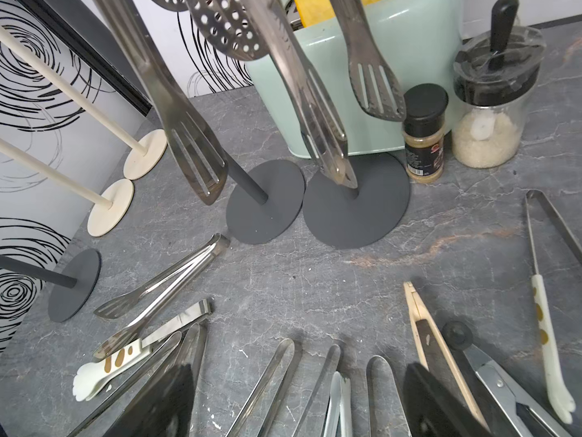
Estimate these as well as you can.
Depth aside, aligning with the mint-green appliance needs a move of 9.6 centimetres right and 12.5 centimetres up.
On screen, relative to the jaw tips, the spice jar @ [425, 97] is higher.
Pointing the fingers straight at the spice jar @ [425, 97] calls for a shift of 11.4 centimetres right and 7.1 centimetres up.
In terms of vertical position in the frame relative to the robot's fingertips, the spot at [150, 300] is further up.
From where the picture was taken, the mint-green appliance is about 22.7 centimetres away.
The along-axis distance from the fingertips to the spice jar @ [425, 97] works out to 20.6 centimetres.
